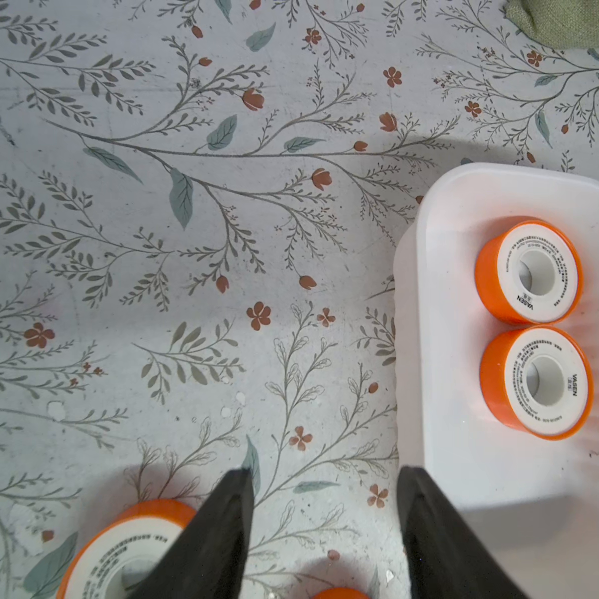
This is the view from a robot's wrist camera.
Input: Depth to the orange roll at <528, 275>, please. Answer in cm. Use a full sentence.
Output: The camera sees the orange roll at <528, 275> at a depth of 24.7 cm.
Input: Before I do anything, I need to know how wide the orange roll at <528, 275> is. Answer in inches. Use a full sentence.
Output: In reality, the orange roll at <528, 275> is 2.9 in wide.
